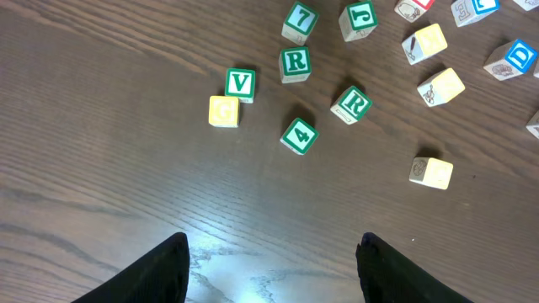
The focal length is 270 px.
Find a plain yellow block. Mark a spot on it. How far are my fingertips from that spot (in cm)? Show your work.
Where the fingertips would meet: pixel (268, 248), depth ≈ 9.5 cm
Plain yellow block: pixel (223, 118), depth ≈ 29.1 cm
Forward = object depth − fingertip depth = 29.1 − 9.5 = 19.6 cm
Right of the fingertips ≈ -5.0 cm
Down from the fingertips ≈ -6.9 cm
Total distance = √(forward² + right² + down²) = √(19.6² + (-5.0)² + (-6.9)²) = 21.4 cm
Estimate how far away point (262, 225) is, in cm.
32.2
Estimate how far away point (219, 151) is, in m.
0.321
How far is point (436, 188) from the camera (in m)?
0.334
